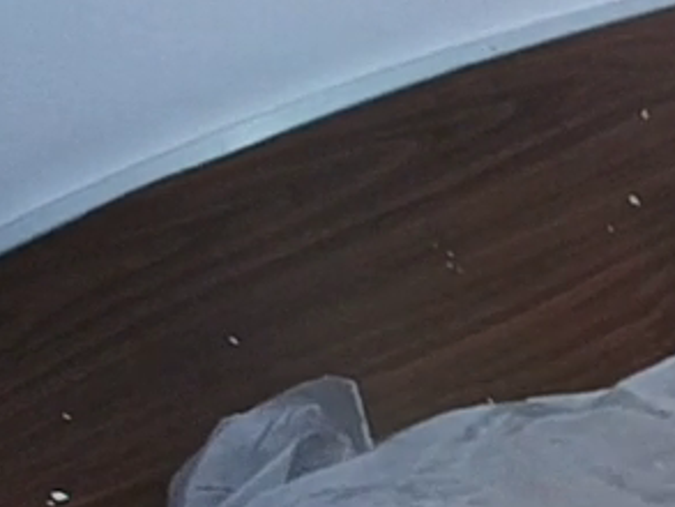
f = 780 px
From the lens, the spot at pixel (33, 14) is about 419 mm away.
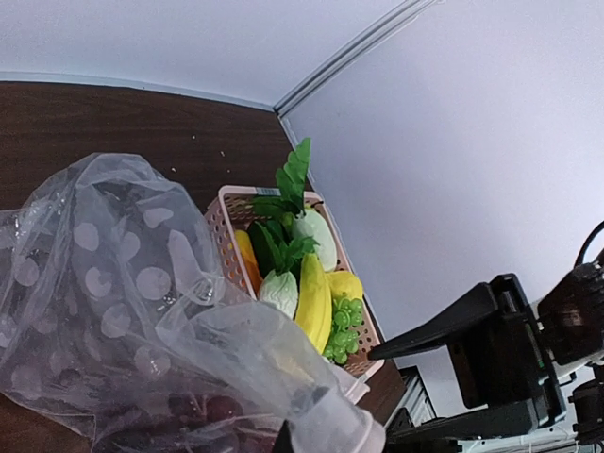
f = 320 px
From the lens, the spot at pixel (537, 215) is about 502 mm away.
